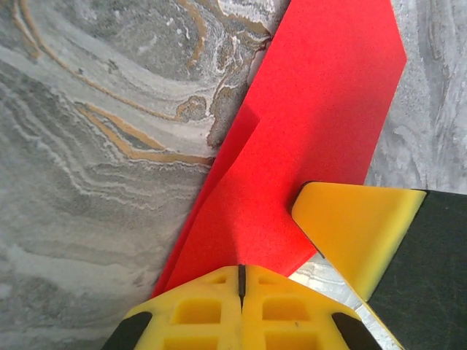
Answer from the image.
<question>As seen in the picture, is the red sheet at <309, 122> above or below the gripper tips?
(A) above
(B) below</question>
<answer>A</answer>
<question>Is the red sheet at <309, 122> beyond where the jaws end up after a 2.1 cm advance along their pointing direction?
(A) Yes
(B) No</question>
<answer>A</answer>
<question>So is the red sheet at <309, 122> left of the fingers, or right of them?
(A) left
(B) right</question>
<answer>B</answer>
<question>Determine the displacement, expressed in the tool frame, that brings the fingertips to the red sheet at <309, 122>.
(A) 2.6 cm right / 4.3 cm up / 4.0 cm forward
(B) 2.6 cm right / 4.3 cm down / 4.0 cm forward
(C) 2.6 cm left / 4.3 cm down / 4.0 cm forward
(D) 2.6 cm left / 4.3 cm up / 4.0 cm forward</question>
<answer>A</answer>
